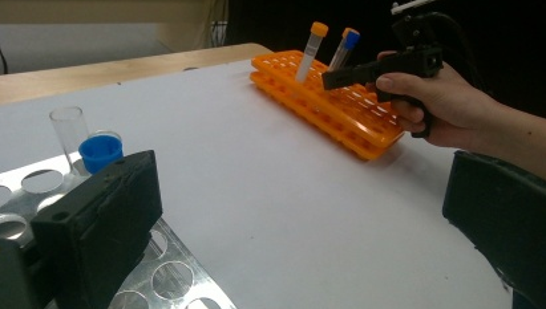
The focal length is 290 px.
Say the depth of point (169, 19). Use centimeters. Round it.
159 centimeters.
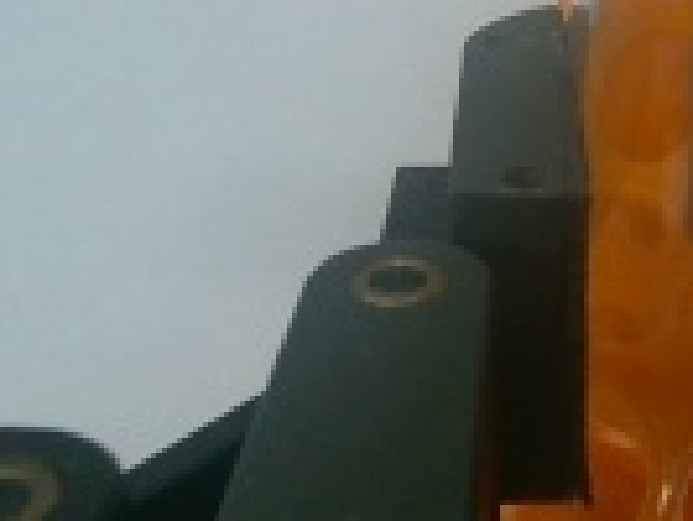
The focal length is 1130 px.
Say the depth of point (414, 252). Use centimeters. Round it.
8 centimeters.
